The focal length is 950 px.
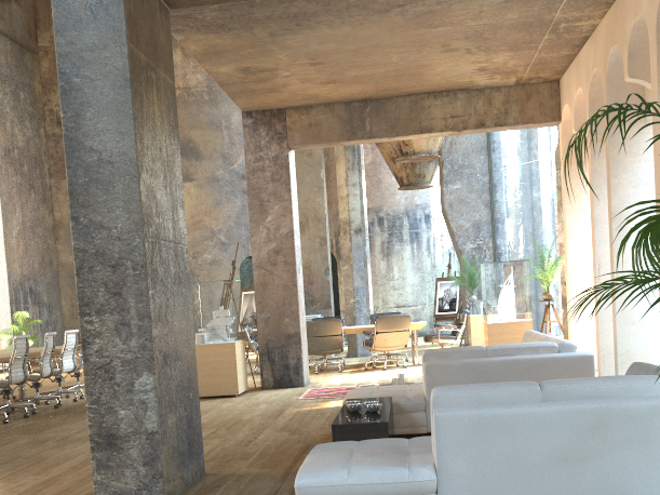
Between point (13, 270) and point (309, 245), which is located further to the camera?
point (13, 270)

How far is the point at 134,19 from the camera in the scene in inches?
231

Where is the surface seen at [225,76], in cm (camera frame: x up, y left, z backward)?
(196, 122, -1134)

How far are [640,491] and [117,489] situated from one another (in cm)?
299

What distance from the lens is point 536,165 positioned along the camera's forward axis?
91.8 feet

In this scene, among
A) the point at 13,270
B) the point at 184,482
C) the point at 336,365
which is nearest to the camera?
the point at 184,482

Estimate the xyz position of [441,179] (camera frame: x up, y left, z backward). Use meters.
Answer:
(1.35, -2.27, -20.01)

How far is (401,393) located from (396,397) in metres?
0.11

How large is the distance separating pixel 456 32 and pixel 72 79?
556 cm

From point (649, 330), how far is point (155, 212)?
20.2ft

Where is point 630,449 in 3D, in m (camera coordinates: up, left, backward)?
(-0.94, -1.40, -4.40)

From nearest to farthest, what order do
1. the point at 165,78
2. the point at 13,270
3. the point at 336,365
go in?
the point at 165,78
the point at 336,365
the point at 13,270

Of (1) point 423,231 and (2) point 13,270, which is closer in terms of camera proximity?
(2) point 13,270

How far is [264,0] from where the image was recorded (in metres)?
8.74

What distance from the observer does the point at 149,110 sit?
602cm

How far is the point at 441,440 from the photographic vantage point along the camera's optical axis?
176 inches

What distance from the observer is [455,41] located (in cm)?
1068

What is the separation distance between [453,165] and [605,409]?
50.6 feet

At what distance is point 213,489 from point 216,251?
2127 centimetres

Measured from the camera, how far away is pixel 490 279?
5779 cm

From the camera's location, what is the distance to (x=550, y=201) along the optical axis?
28298 millimetres

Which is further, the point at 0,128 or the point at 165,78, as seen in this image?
the point at 0,128

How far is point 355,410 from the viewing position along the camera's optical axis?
6.73 metres
